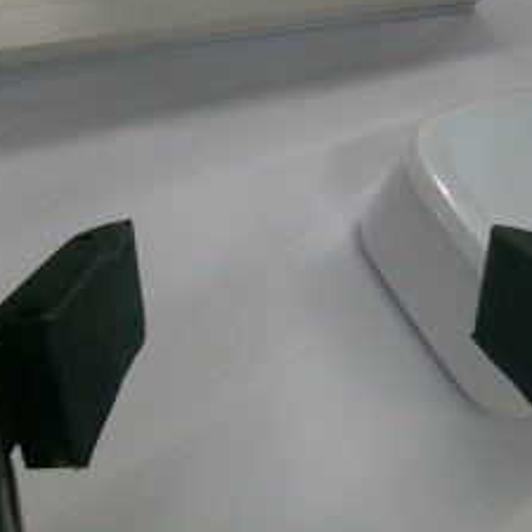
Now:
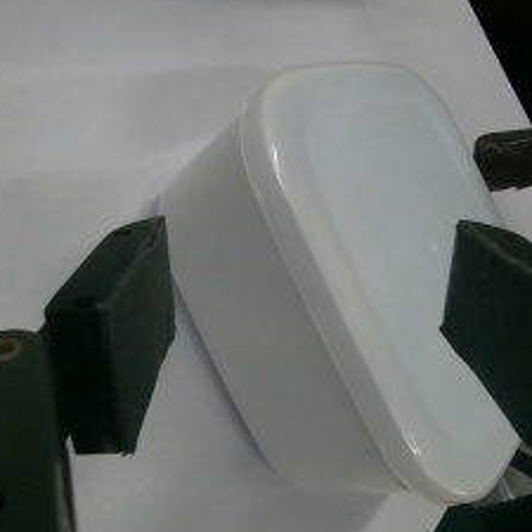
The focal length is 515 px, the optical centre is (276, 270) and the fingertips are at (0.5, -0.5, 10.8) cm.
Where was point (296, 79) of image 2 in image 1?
[442, 118]
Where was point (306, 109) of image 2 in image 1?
[450, 138]
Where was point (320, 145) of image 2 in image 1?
[465, 159]
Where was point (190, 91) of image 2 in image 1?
[371, 149]
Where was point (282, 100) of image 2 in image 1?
[430, 135]
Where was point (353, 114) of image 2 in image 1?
[490, 133]
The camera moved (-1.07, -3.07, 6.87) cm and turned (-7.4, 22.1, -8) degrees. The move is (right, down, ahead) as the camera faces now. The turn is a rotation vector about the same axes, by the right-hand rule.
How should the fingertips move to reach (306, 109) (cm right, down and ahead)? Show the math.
Match in image 1: (450, 138)
Lens distortion: small
Without the rotation = (450, 138) rotated by (7.4, -22.1, 8) degrees = (269, 86)
Shift in x = 269 - 306 = -37 px
Pixels from centre = 269 - 276 = -7 px
Depth = (focal length × move right - pixels from centre × move ahead) / shift = (515 × (-1.07) - (-7) × 6.87) / (-37) = (-551.05 - (-48.09)) / (-37) = -502.96 / (-37) = 13.6 cm
Right of the camera = (x - centre x) × depth / focal length = (306 - 276) × 13.6 / 515 = 0.8 cm
Down from the camera = (y - centre y) × depth / focal length = (109 - 270) × 13.6 / 515 = -4.3 cm
Offset = (right, down, depth) - fingertips = (0.8, -4.3, 13.6) - (0.5, -0.5, 10.8) = (0.3, -3.8, 2.8) cm
Would the fingertips close on that exact spot? no
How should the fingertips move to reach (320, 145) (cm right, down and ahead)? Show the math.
Match in image 1: (465, 159)
Lens distortion: small
Without the rotation = (465, 159) rotated by (7.4, -22.1, 8) degrees = (279, 110)
Shift in x = 279 - 320 = -41 px
Pixels from centre = 279 - 276 = 3 px
Depth = (focal length × move right - pixels from centre × move ahead) / shift = (515 × (-1.07) - 3 × 6.87) / (-41) = (-551.05 - 20.61) / (-41) = -571.66 / (-41) = 13.9 cm
Right of the camera = (x - centre x) × depth / focal length = (320 - 276) × 13.9 / 515 = 1.2 cm
Down from the camera = (y - centre y) × depth / focal length = (145 - 270) × 13.9 / 515 = -3.4 cm
Offset = (right, down, depth) - fingertips = (1.2, -3.4, 13.9) - (0.5, -0.5, 10.8) = (0.7, -2.9, 3.1) cm
Would the fingertips close on that exact spot? no
